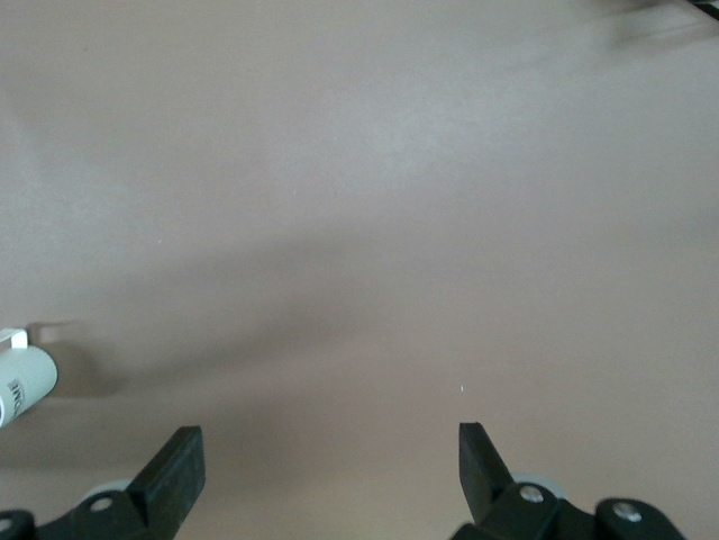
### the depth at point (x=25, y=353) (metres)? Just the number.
0.543

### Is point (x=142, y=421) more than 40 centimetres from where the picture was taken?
Yes

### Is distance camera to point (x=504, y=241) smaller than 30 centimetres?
No

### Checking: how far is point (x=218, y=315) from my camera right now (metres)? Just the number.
0.568

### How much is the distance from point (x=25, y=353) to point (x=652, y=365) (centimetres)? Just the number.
82.4

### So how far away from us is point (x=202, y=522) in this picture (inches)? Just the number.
24.8

